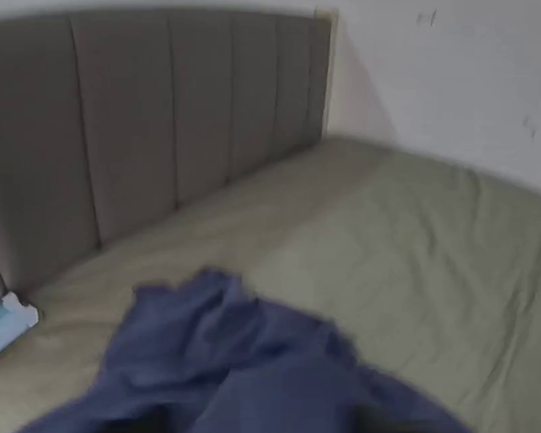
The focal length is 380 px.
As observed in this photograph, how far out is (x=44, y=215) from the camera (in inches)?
16.43

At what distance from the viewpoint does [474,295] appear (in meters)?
0.48

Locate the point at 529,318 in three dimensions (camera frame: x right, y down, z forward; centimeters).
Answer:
(36.1, 13.4, 43.8)

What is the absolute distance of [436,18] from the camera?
87.7 centimetres

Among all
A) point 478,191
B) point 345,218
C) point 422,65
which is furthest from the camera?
point 422,65

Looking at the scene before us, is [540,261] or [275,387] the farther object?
[540,261]

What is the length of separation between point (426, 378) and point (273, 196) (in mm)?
445

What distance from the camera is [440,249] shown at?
58.1cm

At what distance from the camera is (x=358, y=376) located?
348 millimetres

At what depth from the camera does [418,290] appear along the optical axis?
19.08 inches

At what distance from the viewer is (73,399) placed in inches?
11.85

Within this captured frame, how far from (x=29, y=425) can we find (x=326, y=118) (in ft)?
3.51

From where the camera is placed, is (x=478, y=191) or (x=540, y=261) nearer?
(x=540, y=261)

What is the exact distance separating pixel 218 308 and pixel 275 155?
0.56 metres

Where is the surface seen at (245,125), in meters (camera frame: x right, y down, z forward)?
(-0.049, -0.184, 0.750)

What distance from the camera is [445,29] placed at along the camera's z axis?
0.88m

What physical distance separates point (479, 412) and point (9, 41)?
612 mm

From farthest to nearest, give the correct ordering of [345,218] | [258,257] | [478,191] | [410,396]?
1. [478,191]
2. [345,218]
3. [258,257]
4. [410,396]

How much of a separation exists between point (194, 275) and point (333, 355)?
209mm

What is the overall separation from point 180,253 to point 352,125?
0.78 metres

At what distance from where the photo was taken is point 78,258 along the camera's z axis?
1.602ft

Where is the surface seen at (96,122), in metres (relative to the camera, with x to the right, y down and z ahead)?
(-0.222, -0.125, 0.450)

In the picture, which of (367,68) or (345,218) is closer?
(345,218)
